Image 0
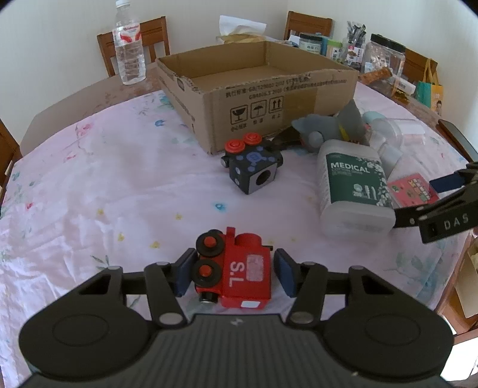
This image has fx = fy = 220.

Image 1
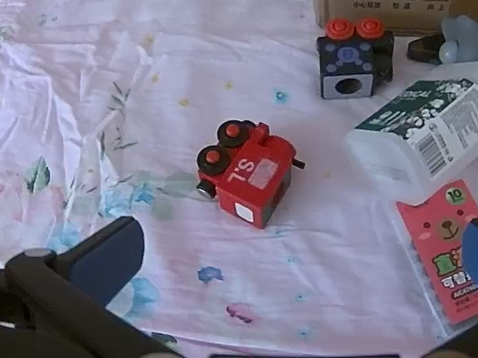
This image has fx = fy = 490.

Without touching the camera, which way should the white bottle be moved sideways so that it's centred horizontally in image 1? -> Left
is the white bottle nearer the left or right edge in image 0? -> Left
